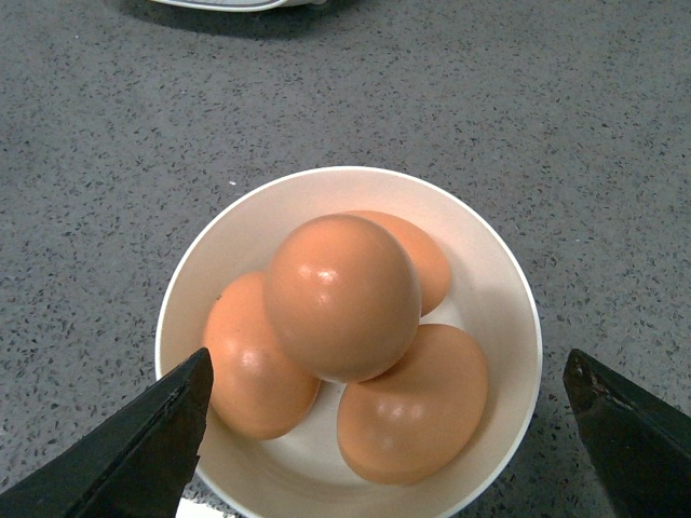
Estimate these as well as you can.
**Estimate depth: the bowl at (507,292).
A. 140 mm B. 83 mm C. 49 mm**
A

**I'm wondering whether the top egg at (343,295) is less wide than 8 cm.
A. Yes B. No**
A

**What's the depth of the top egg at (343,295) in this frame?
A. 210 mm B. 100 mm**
B

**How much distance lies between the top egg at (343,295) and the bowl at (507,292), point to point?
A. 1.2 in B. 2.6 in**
B

